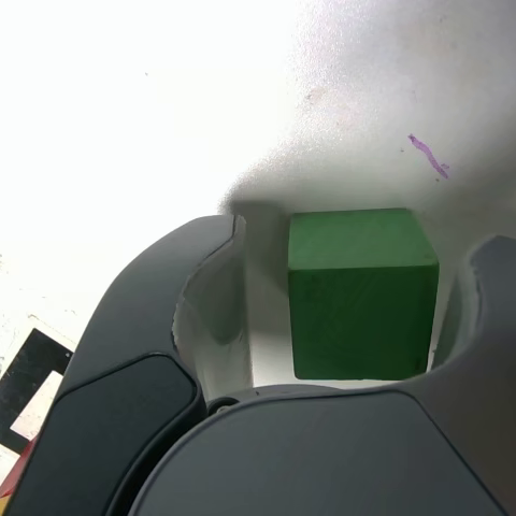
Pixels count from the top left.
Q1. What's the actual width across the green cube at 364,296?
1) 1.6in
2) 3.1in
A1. 1) 1.6in

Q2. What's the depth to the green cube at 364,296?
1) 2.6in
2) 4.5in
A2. 2) 4.5in

